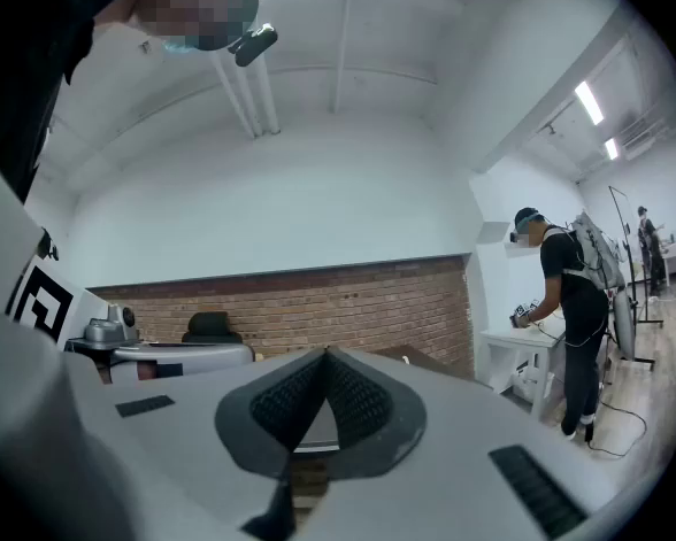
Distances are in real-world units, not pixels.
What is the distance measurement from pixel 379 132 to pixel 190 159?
6.374ft

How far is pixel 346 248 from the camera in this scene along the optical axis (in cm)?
121.1

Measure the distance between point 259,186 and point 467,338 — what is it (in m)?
2.211

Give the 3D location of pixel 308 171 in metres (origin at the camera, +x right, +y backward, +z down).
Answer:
(-0.232, -1.277, -0.806)

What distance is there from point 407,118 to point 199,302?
282.0 centimetres

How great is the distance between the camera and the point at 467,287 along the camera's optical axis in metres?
1.419

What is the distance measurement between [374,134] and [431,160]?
62.5 centimetres

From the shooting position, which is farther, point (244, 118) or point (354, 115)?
point (354, 115)

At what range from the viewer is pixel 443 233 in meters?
1.317

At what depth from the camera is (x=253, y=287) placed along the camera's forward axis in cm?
123.7

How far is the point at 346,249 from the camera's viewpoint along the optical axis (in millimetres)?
1209

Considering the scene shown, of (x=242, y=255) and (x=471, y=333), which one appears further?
(x=471, y=333)

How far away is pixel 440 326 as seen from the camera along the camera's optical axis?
133.1 cm

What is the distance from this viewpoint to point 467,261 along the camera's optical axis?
1.405 metres

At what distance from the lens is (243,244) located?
44.87 inches

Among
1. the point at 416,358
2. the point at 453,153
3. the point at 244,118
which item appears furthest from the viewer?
the point at 453,153

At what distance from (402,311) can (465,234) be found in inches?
34.59

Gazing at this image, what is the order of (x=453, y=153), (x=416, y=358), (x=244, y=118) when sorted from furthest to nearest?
1. (x=453, y=153)
2. (x=244, y=118)
3. (x=416, y=358)

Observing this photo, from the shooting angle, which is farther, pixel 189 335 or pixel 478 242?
pixel 478 242

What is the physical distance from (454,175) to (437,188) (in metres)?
0.261

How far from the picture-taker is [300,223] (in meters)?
1.204

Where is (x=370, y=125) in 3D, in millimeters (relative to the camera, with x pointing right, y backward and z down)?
(358, -1444, -1471)

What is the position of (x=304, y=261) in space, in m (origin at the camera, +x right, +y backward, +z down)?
(-0.231, -1.168, -0.062)
